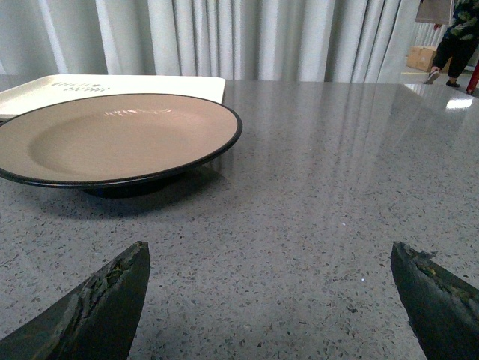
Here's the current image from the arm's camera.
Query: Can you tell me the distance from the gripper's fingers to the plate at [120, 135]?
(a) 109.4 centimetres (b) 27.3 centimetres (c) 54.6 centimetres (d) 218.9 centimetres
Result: b
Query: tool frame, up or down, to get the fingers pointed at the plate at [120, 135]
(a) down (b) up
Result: a
